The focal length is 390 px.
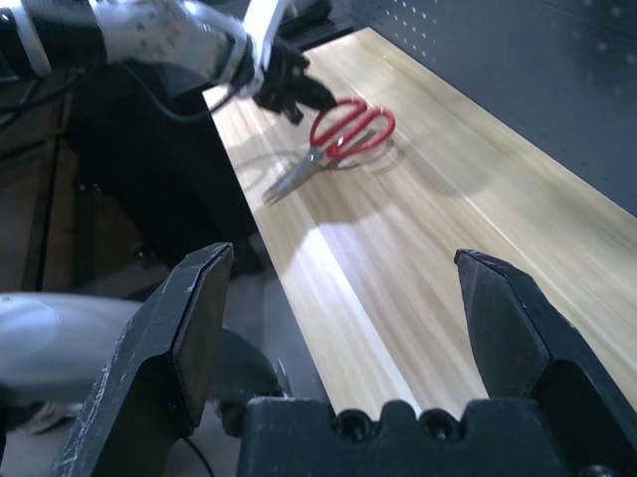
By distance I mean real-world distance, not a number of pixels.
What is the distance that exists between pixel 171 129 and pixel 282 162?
393 mm

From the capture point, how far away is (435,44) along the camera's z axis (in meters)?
0.493

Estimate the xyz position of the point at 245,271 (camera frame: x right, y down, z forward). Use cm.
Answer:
(-18.4, 8.8, 110.4)

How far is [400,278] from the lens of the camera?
332mm

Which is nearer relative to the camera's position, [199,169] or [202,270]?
[202,270]

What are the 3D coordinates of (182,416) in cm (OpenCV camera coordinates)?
(-2.8, 3.9, 8.5)

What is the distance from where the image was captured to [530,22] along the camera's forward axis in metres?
0.344

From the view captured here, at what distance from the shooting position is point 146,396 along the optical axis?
7.4cm

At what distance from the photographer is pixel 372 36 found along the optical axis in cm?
62.9

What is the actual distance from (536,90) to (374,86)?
8.54 inches

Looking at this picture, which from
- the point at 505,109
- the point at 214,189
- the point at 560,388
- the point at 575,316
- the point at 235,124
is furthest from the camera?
the point at 214,189

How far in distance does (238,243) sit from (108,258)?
543 mm

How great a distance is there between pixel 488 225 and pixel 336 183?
157 mm

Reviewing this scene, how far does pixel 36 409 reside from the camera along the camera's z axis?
1.050 feet

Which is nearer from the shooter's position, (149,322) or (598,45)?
(149,322)

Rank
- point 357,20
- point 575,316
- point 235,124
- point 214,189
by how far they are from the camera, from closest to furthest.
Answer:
point 575,316, point 235,124, point 357,20, point 214,189

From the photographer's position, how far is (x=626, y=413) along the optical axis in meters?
0.066

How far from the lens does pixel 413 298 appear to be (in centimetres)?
31.9

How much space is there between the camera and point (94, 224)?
141.1 cm

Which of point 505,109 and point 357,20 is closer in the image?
point 505,109

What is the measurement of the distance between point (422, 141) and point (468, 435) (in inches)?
16.54

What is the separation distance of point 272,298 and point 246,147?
0.650m

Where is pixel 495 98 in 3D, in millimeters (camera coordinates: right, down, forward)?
(205, -158, 433)
